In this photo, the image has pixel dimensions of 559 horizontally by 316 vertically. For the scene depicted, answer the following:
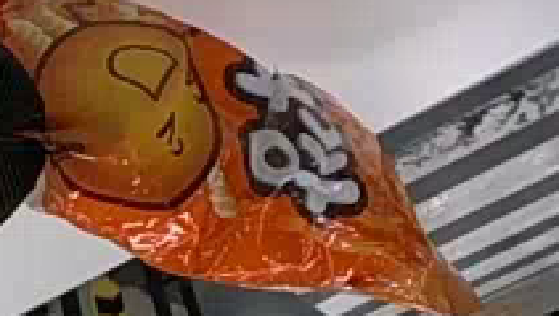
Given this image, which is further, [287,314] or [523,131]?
[287,314]

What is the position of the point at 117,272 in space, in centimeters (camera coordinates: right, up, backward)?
(-66.4, -46.5, -231.8)

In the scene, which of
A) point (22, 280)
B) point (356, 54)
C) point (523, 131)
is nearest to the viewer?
point (356, 54)

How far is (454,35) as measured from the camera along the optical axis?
1.511 feet

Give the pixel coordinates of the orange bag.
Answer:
[276, 165]

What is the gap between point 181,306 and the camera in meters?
2.88

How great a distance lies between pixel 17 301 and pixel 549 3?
54.9 cm

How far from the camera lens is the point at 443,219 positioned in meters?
3.41

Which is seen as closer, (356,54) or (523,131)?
(356,54)

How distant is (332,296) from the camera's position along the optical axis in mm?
3943

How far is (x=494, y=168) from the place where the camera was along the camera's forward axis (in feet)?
9.89

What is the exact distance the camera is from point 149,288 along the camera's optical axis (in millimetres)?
2349

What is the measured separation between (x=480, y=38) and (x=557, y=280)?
21.704 feet

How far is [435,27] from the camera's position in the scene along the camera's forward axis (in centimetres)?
44.1

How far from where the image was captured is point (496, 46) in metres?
0.50

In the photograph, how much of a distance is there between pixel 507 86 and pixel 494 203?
1355 mm

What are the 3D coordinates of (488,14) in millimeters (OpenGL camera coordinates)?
(160, 111, -456)

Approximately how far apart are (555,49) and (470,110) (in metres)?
0.37
